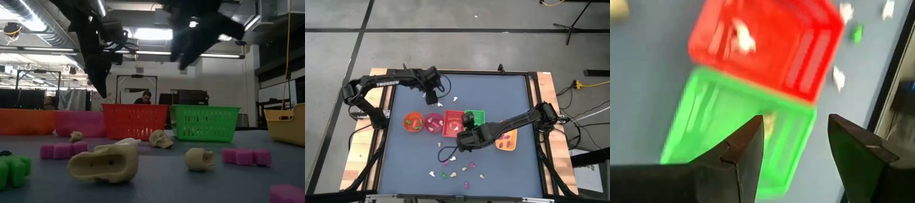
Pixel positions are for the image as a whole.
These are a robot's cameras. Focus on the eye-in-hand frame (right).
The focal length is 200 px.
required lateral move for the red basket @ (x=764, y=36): left
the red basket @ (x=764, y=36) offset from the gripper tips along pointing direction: 15 centimetres
